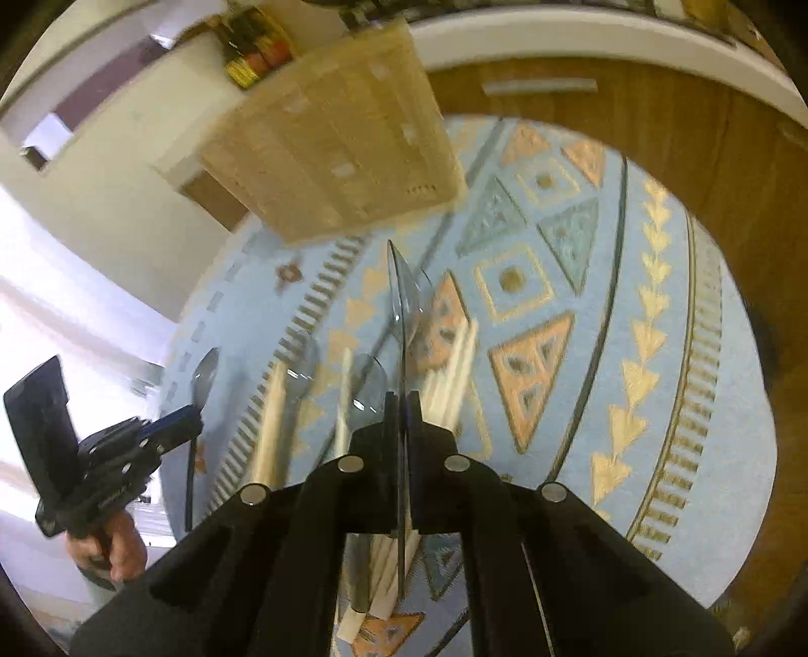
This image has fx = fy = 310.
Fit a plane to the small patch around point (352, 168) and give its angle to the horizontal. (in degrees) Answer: 88
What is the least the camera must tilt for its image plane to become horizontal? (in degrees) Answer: 32
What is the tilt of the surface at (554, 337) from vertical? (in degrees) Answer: 90
